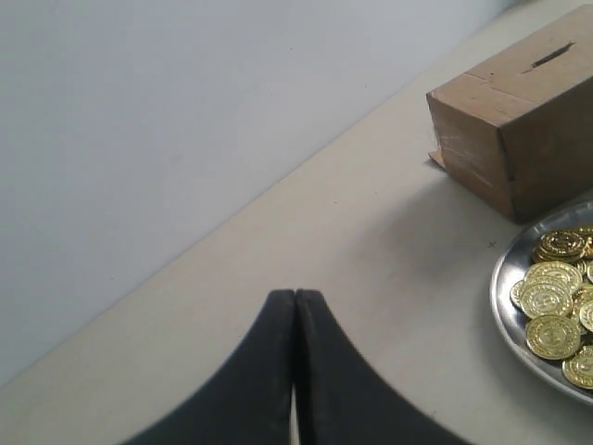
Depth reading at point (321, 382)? 8cm
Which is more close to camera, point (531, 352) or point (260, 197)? point (531, 352)
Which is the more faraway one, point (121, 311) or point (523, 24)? point (523, 24)
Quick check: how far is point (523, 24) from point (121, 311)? 80cm
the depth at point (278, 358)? 8cm
